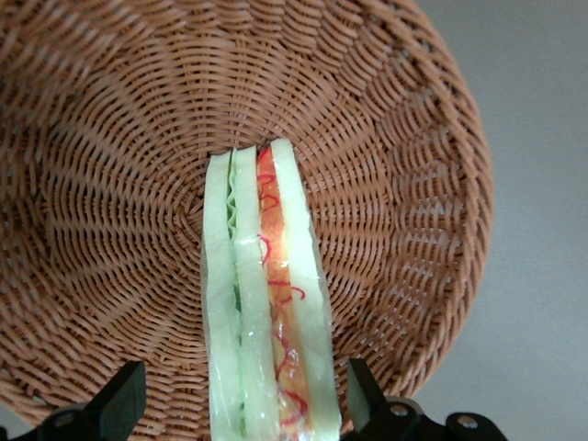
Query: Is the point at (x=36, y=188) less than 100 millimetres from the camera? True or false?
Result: False.
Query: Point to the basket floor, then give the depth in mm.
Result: (x=110, y=184), 210 millimetres
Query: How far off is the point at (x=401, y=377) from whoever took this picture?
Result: 200 millimetres.
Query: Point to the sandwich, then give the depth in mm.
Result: (x=266, y=303), 147 millimetres
